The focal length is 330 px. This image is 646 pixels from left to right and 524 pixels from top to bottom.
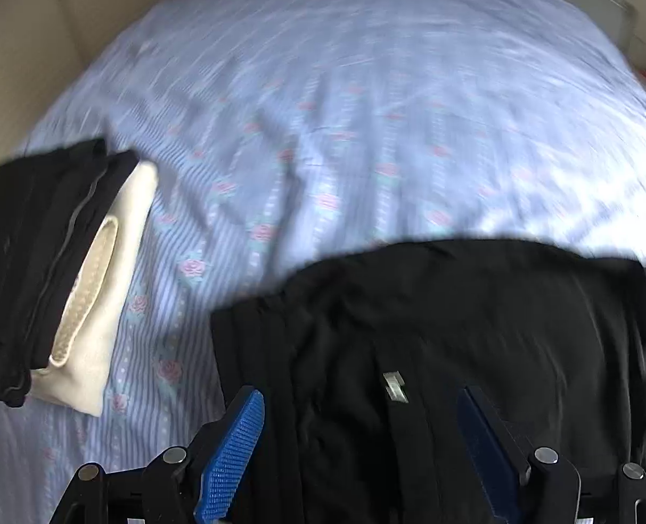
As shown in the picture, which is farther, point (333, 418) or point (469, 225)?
point (469, 225)

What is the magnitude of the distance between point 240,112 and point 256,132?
0.05m

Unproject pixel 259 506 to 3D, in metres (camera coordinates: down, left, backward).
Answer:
(0.146, 0.044, -0.157)

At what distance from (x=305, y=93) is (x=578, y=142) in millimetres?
397

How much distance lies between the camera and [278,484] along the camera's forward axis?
165 mm

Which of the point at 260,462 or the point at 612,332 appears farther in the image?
the point at 612,332

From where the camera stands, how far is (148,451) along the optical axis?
0.20 m

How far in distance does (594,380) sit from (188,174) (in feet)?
1.45

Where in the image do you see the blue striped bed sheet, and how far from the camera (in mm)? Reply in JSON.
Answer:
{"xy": [364, 131], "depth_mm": 332}

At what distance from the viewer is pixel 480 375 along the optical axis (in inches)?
8.05

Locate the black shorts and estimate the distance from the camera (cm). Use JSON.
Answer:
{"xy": [470, 349], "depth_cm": 21.4}

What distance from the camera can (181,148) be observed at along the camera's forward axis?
33.1 cm

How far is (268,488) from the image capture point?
0.535ft

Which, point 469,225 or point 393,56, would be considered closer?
point 469,225

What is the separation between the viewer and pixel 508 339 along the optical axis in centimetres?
22.0

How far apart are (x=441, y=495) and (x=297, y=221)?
24.2 cm

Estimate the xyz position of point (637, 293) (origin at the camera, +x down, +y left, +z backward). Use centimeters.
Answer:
(2.0, -34.7, -23.8)

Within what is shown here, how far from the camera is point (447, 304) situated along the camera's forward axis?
22.9 cm

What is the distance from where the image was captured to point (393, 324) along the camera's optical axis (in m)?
0.22
